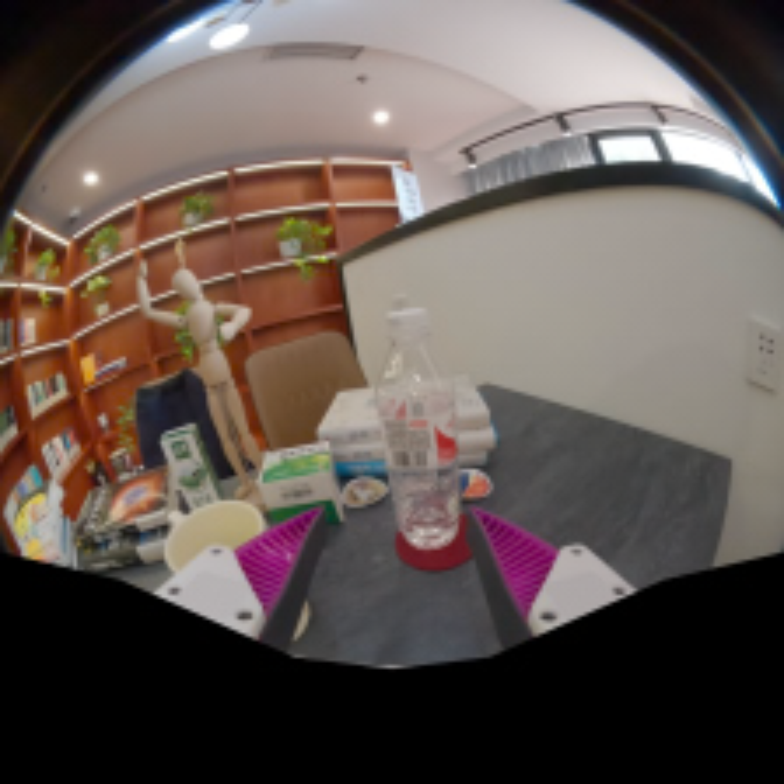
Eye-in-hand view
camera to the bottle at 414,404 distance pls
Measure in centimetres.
21.5
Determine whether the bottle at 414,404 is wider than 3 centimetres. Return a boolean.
true
